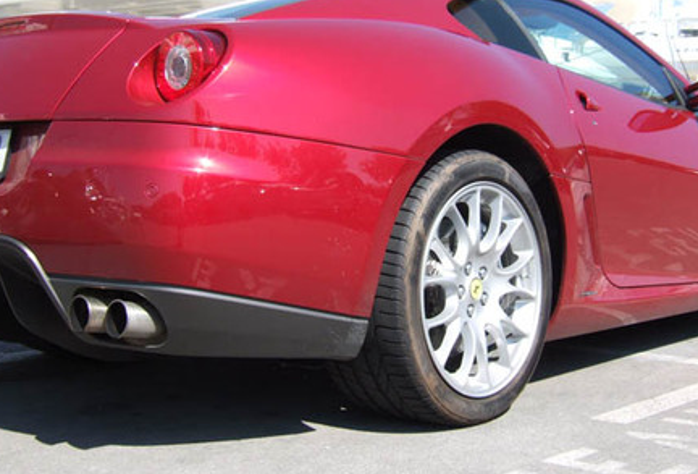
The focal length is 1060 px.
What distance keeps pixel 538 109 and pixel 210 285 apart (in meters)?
1.28

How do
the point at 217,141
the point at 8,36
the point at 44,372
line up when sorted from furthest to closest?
the point at 44,372 → the point at 8,36 → the point at 217,141

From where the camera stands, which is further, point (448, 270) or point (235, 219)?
point (448, 270)

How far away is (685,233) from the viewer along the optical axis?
12.7 ft

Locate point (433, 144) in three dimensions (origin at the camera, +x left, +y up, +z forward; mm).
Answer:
(-224, 243, 2794)

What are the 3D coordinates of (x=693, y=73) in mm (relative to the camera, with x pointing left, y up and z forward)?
(-9678, 4577, 29631)

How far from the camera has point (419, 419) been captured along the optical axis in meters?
2.88

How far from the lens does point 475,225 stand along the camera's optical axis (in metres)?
2.97

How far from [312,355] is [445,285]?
1.58ft

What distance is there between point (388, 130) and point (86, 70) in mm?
752

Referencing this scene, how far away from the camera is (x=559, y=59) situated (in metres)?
3.48

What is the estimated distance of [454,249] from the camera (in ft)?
9.84

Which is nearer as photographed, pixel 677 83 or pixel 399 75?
pixel 399 75

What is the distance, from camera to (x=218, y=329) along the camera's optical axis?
2438 millimetres

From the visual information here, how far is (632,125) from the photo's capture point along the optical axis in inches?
143

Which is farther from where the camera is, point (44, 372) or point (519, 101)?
point (44, 372)

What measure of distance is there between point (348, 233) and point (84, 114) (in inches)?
26.8

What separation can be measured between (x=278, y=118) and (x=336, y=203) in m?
0.25

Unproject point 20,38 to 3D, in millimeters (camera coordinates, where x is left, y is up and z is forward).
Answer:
(866, 524, 2802)

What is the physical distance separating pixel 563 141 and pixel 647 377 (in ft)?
3.19

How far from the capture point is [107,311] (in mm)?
2417

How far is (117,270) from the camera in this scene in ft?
7.80

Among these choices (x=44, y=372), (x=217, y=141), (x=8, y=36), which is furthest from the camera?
(x=44, y=372)
